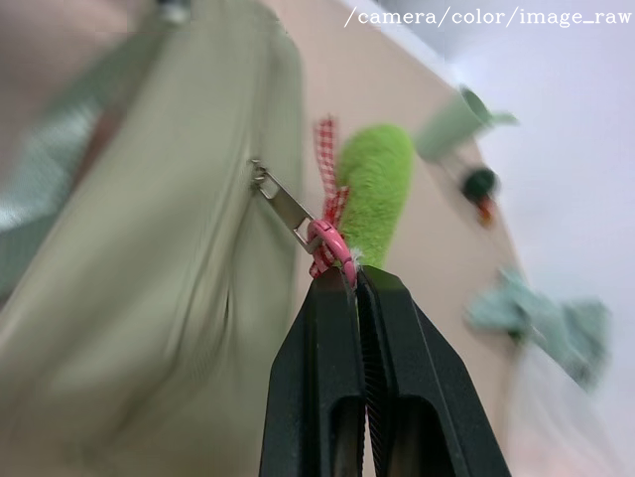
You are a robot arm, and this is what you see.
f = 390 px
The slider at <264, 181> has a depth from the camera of 13cm.
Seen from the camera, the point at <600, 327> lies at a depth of 49cm.
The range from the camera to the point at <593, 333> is 49cm.
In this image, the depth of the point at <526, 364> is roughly 44cm.
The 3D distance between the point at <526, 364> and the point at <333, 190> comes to 42cm.
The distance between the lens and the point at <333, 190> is 12cm.
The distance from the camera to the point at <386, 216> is 11cm.
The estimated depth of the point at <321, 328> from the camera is 7cm.
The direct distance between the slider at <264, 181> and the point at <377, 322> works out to 8cm.
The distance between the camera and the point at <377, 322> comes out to 7cm.
